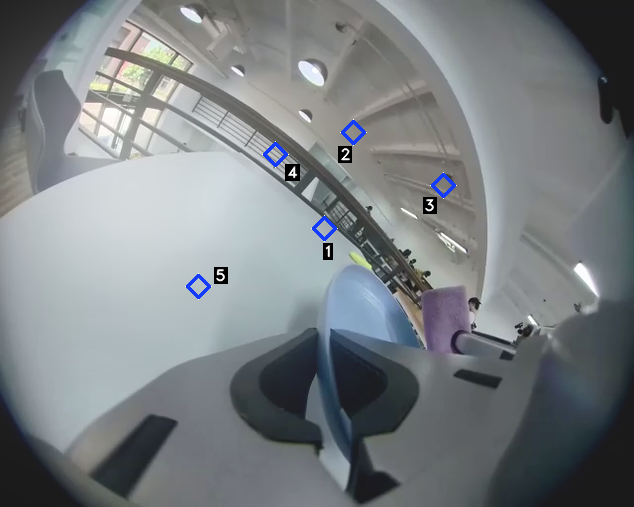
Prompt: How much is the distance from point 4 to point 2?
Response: Approximately 3.20 m.

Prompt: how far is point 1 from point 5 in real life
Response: Looks like 0.65 m.

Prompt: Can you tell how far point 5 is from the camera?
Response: The depth is 0.14 m.

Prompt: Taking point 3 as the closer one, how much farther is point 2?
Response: Point 2 is 1.54 m farther back.

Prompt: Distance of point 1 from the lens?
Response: Point 1 sits about 0.74 m away.

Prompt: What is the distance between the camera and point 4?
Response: Approximately 5.10 m.

